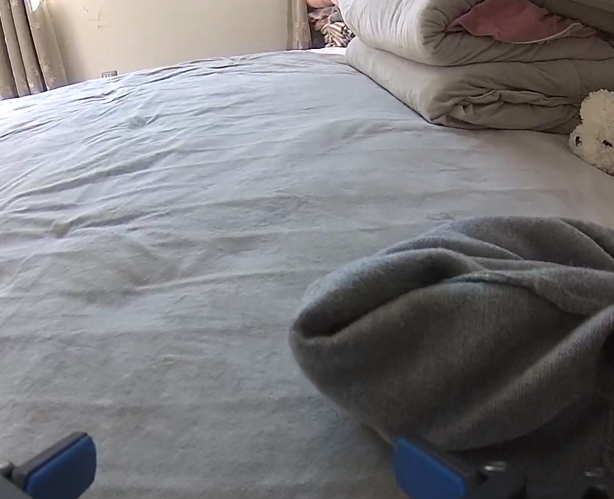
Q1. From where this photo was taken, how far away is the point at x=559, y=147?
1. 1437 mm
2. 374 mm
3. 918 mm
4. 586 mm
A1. 4

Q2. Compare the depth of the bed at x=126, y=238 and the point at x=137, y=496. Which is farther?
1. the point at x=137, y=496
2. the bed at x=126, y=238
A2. 2

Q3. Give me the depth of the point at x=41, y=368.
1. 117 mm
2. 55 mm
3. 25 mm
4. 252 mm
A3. 4

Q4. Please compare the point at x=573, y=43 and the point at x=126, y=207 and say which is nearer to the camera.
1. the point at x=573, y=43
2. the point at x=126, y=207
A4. 2

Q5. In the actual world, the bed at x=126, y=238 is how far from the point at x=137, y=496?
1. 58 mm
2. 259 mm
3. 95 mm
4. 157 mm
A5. 2

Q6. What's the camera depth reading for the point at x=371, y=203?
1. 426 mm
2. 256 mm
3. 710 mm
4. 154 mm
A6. 1

